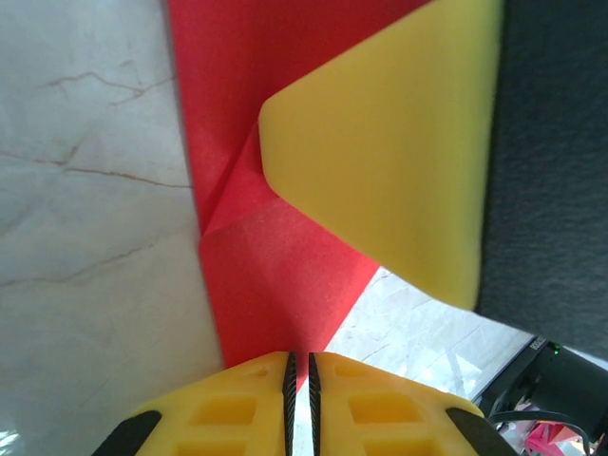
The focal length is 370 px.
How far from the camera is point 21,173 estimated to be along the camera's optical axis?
0.05 metres

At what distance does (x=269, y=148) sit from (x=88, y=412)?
58 millimetres

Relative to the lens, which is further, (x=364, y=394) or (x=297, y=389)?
(x=297, y=389)

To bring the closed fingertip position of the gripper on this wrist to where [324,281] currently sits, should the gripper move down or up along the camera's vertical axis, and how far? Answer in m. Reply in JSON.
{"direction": "up", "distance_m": 0.022}

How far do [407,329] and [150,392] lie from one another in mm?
102

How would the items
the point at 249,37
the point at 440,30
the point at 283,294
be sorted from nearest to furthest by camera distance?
the point at 440,30 < the point at 249,37 < the point at 283,294

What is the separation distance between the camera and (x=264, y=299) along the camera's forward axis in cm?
8.4

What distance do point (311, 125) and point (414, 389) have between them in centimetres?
5.1

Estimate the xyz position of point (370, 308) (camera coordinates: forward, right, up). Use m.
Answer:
(0.120, 0.023, -0.025)

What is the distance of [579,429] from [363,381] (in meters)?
0.35

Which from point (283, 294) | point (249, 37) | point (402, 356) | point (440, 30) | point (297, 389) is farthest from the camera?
point (402, 356)

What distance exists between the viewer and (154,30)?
0.05 metres

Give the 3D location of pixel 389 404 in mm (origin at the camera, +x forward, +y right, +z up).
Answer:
(69, 17, -33)

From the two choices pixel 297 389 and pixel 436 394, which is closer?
pixel 436 394

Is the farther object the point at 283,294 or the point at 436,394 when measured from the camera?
the point at 283,294

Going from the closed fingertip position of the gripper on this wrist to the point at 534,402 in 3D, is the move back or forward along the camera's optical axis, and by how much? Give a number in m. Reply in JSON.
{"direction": "forward", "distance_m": 0.246}

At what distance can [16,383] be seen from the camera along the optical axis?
5.7 centimetres

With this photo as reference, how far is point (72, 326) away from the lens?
59mm

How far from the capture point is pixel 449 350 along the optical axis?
0.632 feet

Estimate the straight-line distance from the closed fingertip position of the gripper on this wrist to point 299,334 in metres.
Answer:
0.009

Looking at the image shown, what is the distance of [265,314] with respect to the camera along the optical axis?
8.6 centimetres

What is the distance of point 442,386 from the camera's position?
21.0 cm

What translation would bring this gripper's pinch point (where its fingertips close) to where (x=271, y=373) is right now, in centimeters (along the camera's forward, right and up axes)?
(-1.7, -0.6, 0.6)

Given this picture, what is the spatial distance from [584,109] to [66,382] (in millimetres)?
78

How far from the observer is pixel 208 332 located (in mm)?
79

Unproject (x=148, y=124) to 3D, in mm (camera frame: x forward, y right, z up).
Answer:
(55, -22, 15)
